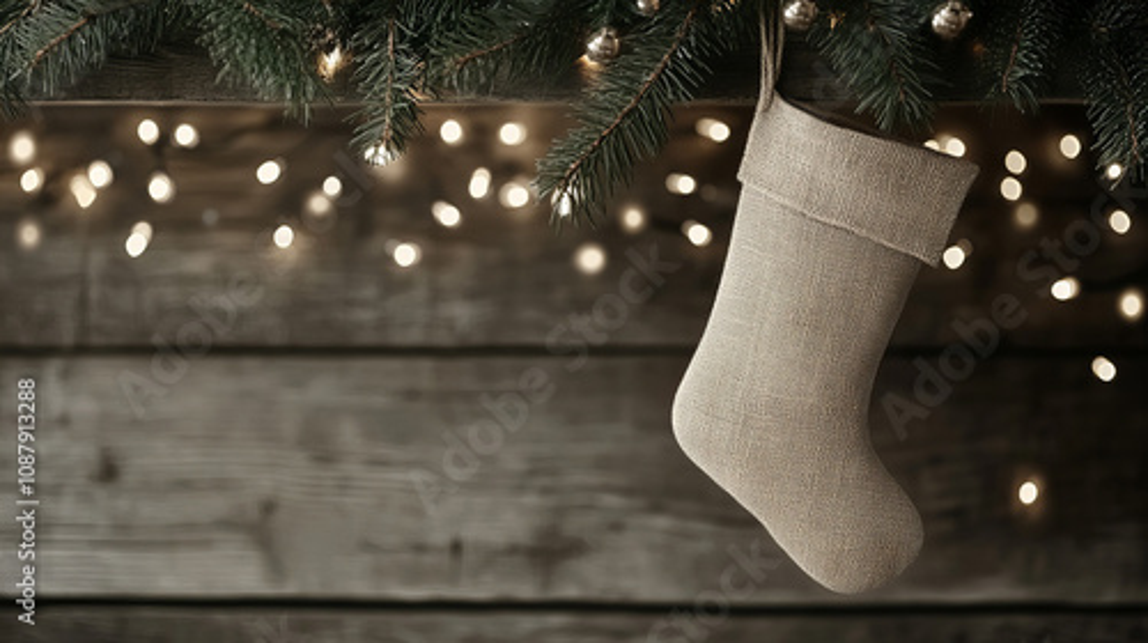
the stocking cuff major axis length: 0.6 ft
